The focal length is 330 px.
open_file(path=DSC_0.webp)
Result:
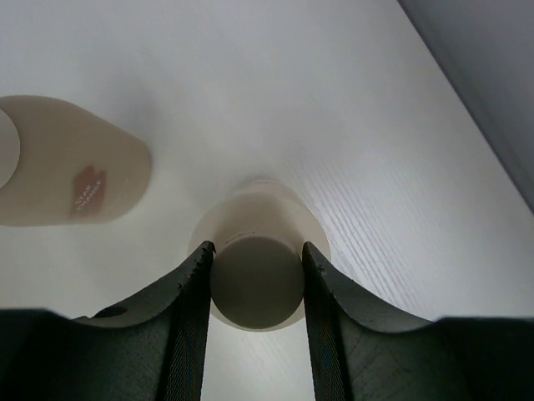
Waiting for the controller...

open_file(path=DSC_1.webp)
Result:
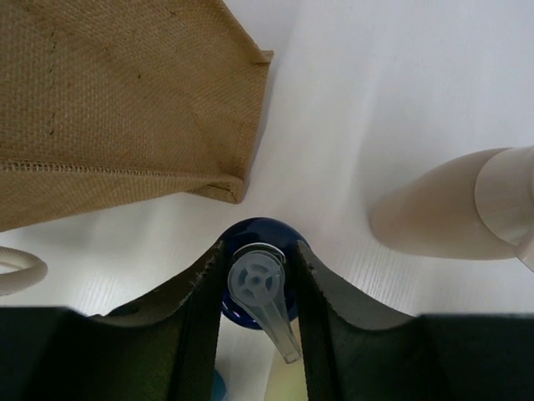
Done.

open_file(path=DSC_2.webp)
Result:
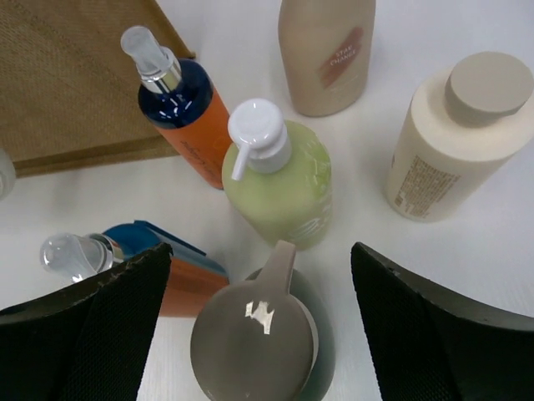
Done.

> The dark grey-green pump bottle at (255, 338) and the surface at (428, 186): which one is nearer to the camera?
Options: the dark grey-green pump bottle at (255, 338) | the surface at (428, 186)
the dark grey-green pump bottle at (255, 338)
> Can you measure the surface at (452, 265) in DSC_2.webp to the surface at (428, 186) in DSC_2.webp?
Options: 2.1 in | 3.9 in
3.9 in
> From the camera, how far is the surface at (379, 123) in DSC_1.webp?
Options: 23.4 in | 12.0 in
12.0 in
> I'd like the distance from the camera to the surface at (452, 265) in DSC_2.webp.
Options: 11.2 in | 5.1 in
11.2 in
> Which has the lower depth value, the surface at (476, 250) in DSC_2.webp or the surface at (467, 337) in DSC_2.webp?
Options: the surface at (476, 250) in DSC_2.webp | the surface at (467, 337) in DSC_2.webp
the surface at (467, 337) in DSC_2.webp
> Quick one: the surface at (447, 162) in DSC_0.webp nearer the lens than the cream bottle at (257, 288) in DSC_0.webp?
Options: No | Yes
No
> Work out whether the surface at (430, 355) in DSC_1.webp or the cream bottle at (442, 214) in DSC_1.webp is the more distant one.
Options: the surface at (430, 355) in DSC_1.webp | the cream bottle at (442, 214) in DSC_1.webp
the cream bottle at (442, 214) in DSC_1.webp
